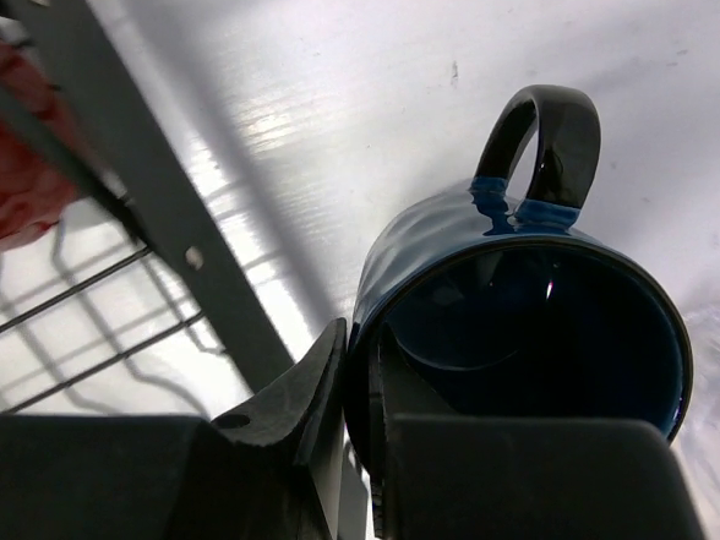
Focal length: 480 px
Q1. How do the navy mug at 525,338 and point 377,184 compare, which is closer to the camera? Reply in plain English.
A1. The nearer one is the navy mug at 525,338.

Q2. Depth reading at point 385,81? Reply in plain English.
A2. About 20.2 cm from the camera.

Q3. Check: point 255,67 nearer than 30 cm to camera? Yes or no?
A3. yes

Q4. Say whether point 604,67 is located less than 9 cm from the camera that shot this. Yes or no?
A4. no

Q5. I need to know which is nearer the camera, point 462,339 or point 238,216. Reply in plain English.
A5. Point 462,339, I think.

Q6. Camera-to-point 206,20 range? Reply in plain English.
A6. It's roughly 20.0 cm from the lens.

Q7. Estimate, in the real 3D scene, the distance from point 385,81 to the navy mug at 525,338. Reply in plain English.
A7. Roughly 12.0 cm in a straight line.

